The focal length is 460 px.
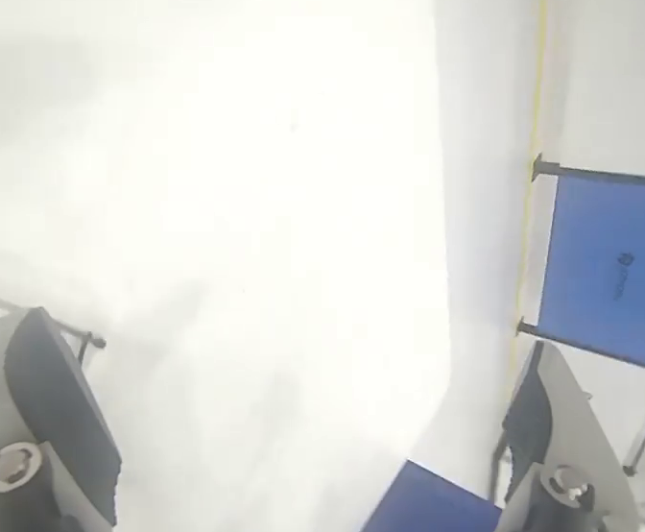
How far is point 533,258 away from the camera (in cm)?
357.6

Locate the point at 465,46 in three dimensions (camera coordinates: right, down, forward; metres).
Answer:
(0.594, -0.912, 2.045)

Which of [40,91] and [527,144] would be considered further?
[527,144]

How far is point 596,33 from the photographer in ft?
8.636

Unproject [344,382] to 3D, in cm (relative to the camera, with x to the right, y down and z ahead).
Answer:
(2.0, 10.6, 41.5)

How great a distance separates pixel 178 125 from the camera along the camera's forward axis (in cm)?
23.3

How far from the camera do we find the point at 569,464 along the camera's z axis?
84 millimetres

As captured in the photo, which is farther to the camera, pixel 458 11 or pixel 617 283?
pixel 617 283

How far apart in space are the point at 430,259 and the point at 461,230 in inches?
82.42

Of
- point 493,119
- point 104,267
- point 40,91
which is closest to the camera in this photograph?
point 40,91

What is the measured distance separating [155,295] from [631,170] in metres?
3.311

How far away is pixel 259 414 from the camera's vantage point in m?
0.328

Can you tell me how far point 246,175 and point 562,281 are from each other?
12.277ft

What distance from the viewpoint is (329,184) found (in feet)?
1.104

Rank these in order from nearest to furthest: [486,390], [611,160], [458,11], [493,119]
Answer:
[458,11] → [493,119] → [611,160] → [486,390]

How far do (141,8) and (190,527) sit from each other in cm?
30.4

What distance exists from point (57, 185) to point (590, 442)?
206 mm

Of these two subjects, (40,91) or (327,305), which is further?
(327,305)

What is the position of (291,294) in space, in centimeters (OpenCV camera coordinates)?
(-2.2, 2.0, 32.8)

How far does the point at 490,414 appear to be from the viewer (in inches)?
159.65

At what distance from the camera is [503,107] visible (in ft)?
8.260

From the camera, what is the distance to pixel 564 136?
302.2 centimetres

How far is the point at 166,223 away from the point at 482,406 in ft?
12.962
